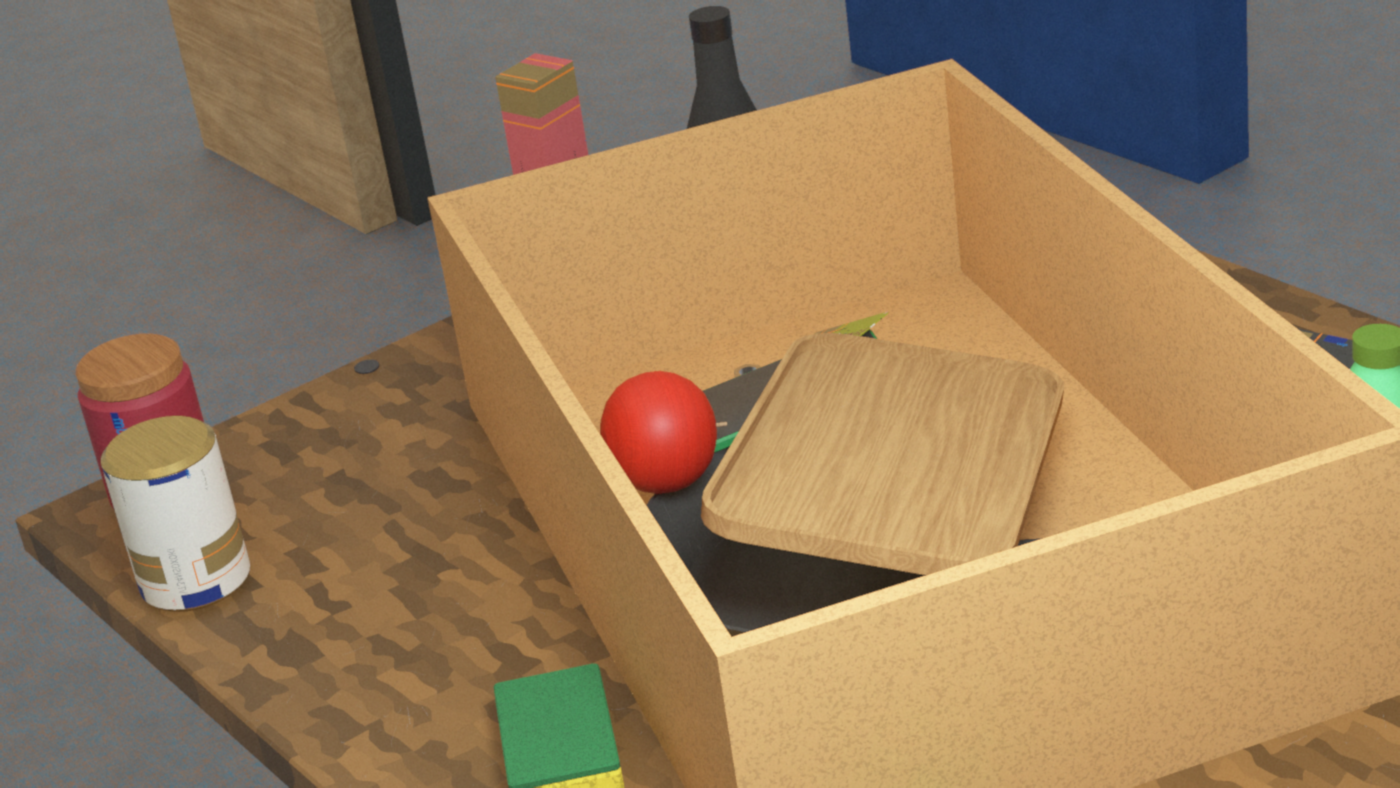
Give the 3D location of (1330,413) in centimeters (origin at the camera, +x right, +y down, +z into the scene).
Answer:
(35.0, 1.1, 134.2)

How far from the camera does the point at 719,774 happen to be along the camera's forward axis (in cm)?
125.7

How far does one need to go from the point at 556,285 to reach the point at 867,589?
1.224 ft

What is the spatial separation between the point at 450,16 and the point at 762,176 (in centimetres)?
301.4

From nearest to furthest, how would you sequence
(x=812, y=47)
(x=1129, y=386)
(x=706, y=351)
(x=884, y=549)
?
(x=884, y=549)
(x=1129, y=386)
(x=706, y=351)
(x=812, y=47)

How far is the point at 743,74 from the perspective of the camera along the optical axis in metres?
4.23

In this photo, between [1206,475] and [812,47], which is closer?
[1206,475]

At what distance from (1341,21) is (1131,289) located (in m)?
2.73

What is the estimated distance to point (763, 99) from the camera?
4.13 metres

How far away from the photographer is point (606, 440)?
4.974ft

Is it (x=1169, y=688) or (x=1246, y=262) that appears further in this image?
(x=1246, y=262)

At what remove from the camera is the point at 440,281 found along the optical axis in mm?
3693

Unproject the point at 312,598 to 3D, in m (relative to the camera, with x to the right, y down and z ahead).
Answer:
(-0.253, 0.133, 1.576)

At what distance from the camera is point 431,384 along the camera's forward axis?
180.1 cm

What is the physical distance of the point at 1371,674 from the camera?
133.8cm

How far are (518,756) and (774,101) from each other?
285.1 cm

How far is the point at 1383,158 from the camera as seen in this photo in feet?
11.95
